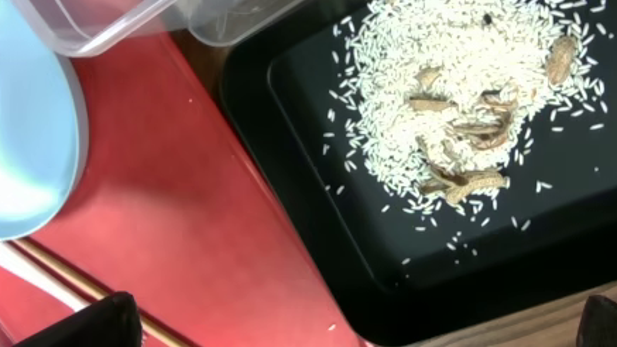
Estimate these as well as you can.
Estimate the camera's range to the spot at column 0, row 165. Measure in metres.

Depth: 0.346 metres.

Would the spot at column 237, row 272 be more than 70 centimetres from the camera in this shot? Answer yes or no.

no

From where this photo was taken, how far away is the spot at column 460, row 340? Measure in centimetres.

The camera is 28.5 centimetres from the spot at column 460, row 340.

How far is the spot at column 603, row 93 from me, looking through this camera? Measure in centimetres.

It's roughly 21.6 centimetres from the lens.

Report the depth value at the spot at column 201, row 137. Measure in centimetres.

I'd say 29.6 centimetres.

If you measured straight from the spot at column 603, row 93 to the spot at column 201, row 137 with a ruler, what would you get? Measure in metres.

Just about 0.232 metres.

